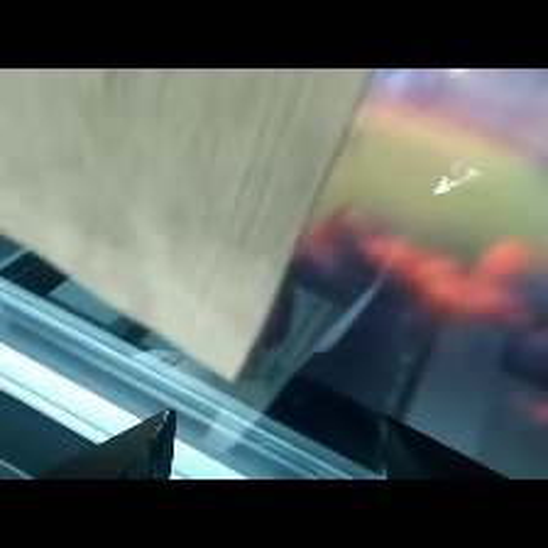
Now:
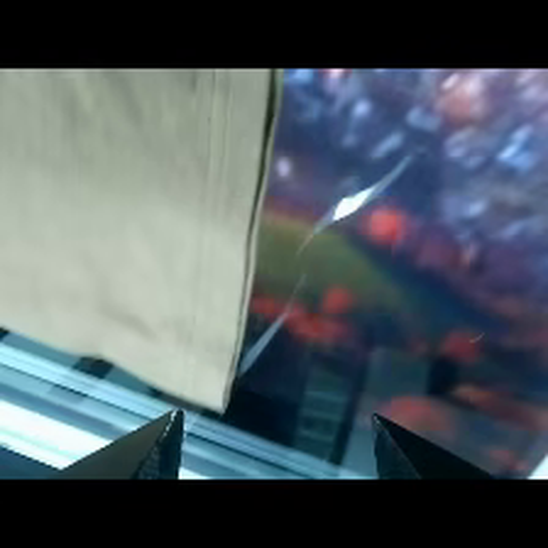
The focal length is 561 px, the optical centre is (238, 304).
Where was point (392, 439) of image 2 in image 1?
on the gripper
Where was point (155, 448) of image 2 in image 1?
on the gripper
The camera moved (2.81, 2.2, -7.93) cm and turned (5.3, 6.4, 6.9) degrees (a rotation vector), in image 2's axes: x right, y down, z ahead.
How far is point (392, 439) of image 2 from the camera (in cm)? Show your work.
Same point in image 1: it moves with the camera, so can't triangulate
Depth by eye ≈ 16.9 cm
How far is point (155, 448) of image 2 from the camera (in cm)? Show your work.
Same point in image 1: it moves with the camera, so can't triangulate
Depth by eye ≈ 16.2 cm
